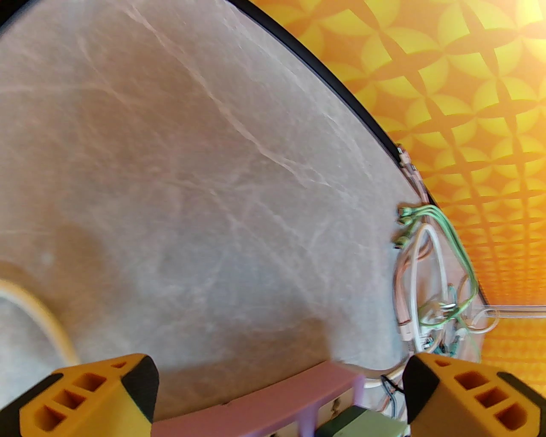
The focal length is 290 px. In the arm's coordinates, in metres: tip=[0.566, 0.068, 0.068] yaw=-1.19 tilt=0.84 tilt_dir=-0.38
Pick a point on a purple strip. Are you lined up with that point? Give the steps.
Purple strip: pixel (298, 400)
Where the gripper would land if lowered straight down: (192, 327)
Error right in the image ≈ 0.043 m
Error up in the image ≈ -0.043 m
Image right, in the arm's axes = (cos(yaw), sin(yaw)) = (cos(-1.19), sin(-1.19)) = (0.372, -0.928)
Image up, in the arm's axes = (-sin(yaw), cos(yaw)) = (0.928, 0.372)
Move = error right × image right + error up × image up = 0.043 × (0.372, -0.928) + (-0.043) × (0.928, 0.372) = (-0.024, -0.056) m
Goal = tip + move = (0.566, 0.068) + (-0.024, -0.056) = (0.542, 0.012) m
Distance to move = √((-0.024)² + (-0.056)²) = 0.061 m
Lined up (within 0.02 m)? 0.061 ≥ 0.02, so no
